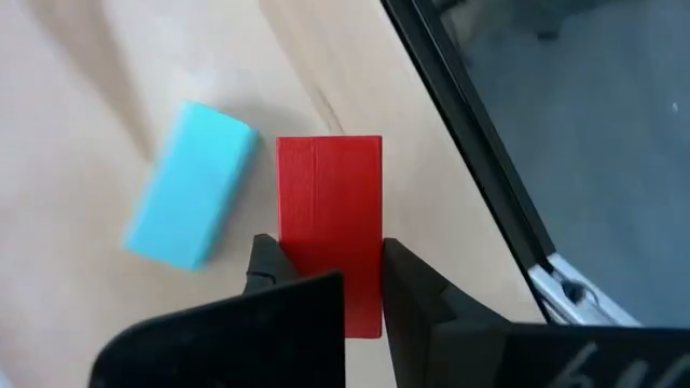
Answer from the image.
Lengthwise, the teal block near [192, 188] comes in at around 60 millimeters.
The teal block near [192, 188] is roughly 28 millimeters across.
The range from the camera to the teal block near [192, 188] is 133 millimeters.
